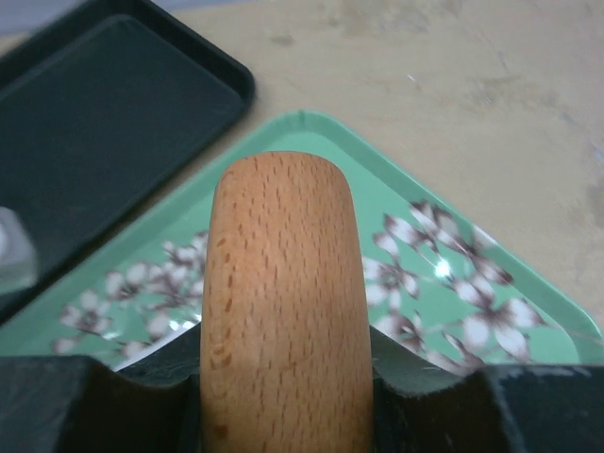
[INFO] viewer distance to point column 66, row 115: 0.391 m
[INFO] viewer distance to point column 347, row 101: 0.382 m
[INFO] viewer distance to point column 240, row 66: 0.369 m
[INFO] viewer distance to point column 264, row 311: 0.072 m
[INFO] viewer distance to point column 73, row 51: 0.428 m
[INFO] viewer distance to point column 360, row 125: 0.369 m
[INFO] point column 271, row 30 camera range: 0.427 m
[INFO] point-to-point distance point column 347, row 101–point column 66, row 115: 0.271 m
